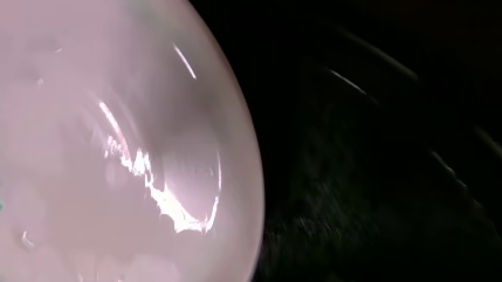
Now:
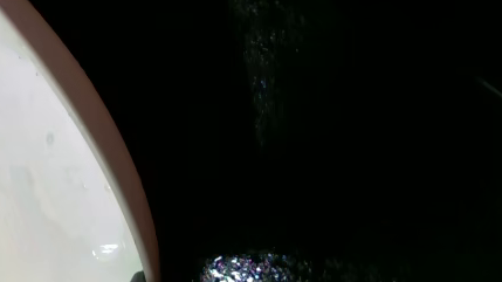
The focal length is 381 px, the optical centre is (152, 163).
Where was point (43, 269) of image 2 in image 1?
[94, 235]
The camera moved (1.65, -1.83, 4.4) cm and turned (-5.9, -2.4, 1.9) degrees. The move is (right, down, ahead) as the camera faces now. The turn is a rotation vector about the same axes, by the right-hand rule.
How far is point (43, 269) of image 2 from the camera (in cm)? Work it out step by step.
Same point in image 1: (94, 235)
Lens distortion: small
Without the rotation = (94, 235) rotated by (5.9, 2.4, -1.9) degrees = (113, 196)
Disparity in y = 196 - 269 = -73 px
Pixels from centre = 196 - 163 = 33 px
Depth = (focal length · move down - pixels from centre · move ahead) / disparity = (381 · (-1.83) - 33 · 4.4) / (-73) = (-697.23 - 145.2) / (-73) = -842.43 / (-73) = 11.5 cm
